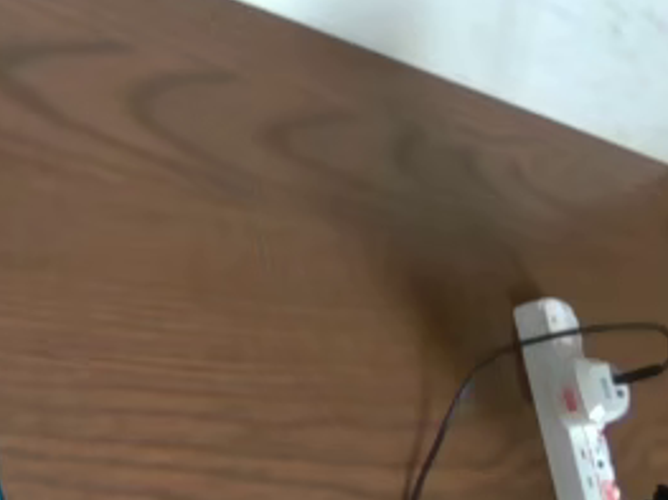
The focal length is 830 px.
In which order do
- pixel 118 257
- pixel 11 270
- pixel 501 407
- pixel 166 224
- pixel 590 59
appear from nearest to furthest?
pixel 11 270 < pixel 118 257 < pixel 166 224 < pixel 501 407 < pixel 590 59

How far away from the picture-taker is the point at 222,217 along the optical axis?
0.506m

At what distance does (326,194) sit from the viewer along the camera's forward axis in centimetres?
58.5

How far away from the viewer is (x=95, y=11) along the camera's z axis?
487 millimetres

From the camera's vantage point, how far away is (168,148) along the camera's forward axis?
493 millimetres

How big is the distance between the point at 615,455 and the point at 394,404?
283mm

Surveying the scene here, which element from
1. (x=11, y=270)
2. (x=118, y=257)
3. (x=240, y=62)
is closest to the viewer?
(x=11, y=270)

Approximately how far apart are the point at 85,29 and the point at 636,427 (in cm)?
60.4

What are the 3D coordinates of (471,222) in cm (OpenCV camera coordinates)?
(11.3, -2.3, 70.6)

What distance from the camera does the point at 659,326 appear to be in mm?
898

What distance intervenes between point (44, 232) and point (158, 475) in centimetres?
13.9

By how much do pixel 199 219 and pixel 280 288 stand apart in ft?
0.229

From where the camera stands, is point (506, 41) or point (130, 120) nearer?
point (130, 120)

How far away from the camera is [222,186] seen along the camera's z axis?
0.514 metres

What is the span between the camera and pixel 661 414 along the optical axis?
834 millimetres

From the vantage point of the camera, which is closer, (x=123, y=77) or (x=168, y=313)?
(x=168, y=313)

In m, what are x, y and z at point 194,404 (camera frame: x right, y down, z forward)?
(-0.077, 0.085, 0.448)

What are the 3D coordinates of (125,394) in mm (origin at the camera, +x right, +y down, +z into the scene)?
(-108, 75, 419)

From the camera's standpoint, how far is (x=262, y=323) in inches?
19.80

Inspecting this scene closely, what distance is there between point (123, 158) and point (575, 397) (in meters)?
0.387

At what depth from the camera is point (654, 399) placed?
0.831 m

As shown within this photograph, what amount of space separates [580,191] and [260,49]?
42.5 centimetres

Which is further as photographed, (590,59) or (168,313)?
(590,59)
